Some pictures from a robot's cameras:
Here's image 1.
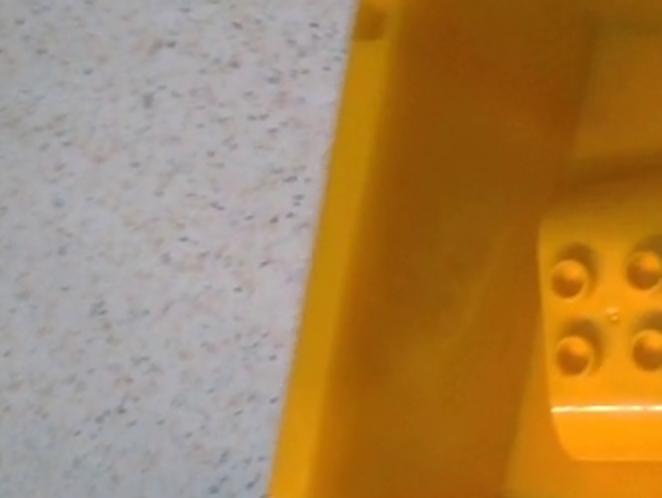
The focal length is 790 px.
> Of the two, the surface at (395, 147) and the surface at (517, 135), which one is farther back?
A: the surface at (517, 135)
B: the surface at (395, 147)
A
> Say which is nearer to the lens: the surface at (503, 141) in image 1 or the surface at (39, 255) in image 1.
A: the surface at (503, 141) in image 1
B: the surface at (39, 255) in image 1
A
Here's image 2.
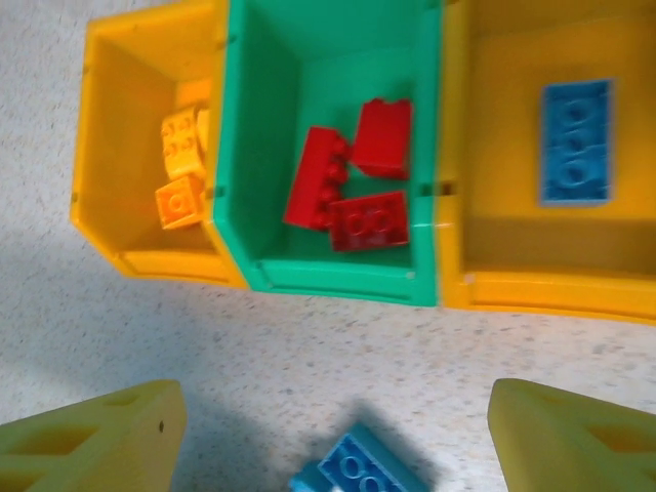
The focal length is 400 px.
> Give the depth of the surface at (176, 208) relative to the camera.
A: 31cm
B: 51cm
A
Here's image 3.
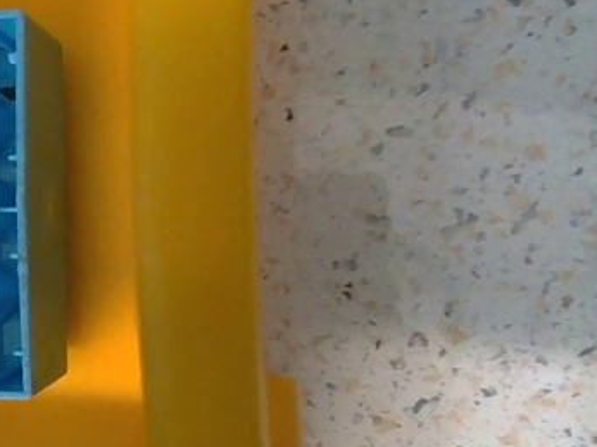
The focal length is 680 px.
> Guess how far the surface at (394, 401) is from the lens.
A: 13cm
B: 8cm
A
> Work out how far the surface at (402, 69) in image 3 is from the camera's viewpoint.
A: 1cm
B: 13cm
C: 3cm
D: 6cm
B
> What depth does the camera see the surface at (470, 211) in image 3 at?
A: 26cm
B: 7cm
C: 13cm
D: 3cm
C
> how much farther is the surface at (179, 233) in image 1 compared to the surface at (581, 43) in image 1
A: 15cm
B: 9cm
B
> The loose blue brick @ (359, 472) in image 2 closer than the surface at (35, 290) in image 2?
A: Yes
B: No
A
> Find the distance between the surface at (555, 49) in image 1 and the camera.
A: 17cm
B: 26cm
A
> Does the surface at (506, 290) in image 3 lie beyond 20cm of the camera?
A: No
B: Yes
A
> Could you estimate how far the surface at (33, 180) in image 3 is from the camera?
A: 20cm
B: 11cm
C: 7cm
B
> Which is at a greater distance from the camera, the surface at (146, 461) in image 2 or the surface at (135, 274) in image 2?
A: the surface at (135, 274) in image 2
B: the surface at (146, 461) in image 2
A
